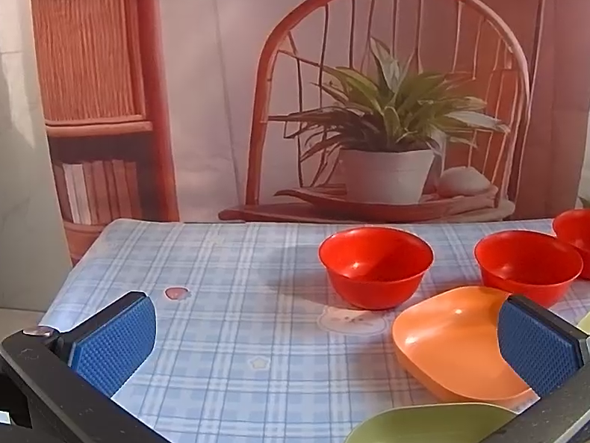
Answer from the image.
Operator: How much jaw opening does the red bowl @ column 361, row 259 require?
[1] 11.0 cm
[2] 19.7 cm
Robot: 1
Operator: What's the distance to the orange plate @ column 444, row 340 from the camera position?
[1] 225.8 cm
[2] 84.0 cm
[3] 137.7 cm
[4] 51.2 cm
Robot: 4
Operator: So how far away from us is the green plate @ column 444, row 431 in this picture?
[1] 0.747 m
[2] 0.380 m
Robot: 2
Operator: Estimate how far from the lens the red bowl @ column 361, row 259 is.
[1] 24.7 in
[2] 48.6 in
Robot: 1
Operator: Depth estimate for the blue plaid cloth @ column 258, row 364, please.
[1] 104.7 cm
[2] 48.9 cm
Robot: 2
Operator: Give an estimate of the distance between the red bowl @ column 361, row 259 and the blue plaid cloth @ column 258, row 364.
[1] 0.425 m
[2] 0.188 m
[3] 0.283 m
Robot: 2
